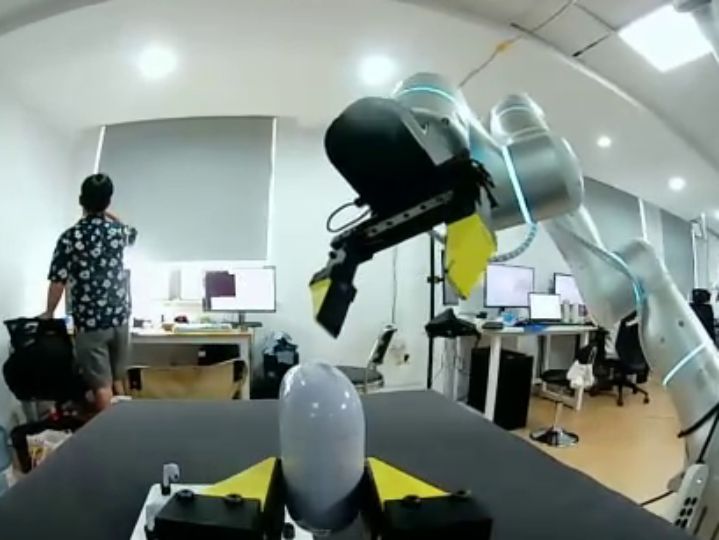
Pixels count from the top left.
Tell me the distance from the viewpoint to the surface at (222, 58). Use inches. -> I'd say 78.5 inches.
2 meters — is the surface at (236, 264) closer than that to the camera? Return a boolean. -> False
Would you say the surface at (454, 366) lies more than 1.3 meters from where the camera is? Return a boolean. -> True
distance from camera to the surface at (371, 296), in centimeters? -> I'd estimate 301.1 centimeters.
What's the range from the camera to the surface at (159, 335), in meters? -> 1.942 meters from the camera.
